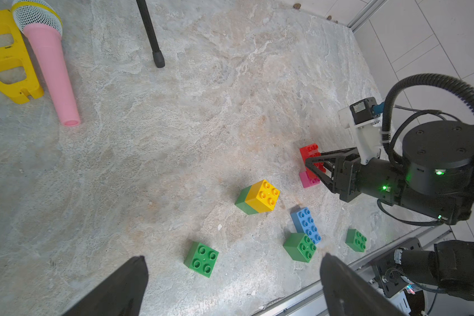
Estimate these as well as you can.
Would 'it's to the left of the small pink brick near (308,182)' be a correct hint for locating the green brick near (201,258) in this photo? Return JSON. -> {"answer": "yes"}
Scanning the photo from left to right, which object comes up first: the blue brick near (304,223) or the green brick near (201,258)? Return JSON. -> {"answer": "the green brick"}
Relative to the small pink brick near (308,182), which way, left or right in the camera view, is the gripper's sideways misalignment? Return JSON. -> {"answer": "left"}
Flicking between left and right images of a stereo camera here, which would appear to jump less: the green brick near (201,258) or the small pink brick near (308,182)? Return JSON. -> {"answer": "the small pink brick"}
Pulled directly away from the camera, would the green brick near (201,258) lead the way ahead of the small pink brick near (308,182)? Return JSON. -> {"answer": "no"}
